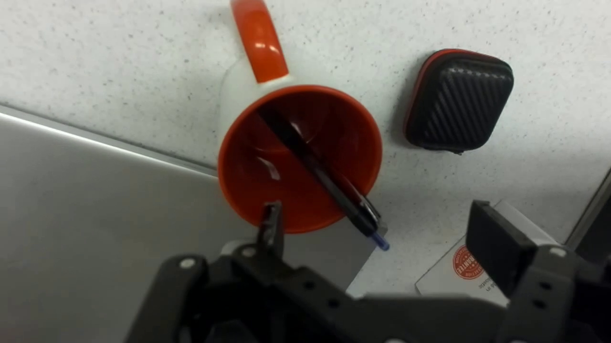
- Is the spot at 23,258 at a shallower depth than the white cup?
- no
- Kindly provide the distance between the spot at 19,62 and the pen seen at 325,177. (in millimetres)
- ~197mm
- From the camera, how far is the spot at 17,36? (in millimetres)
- Somewhere near 205mm.
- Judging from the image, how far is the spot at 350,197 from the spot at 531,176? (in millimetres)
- Roughly 249mm in a straight line.
